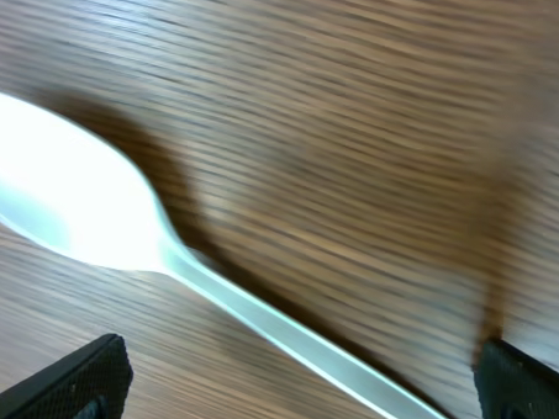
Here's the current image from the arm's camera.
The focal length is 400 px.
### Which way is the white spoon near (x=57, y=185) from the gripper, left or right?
left

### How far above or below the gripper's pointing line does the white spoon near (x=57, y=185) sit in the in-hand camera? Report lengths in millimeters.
up: 36 mm

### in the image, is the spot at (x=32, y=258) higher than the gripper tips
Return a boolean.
true

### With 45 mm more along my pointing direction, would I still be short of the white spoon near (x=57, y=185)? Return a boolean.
false

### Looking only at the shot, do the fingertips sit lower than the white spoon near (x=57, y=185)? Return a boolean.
true

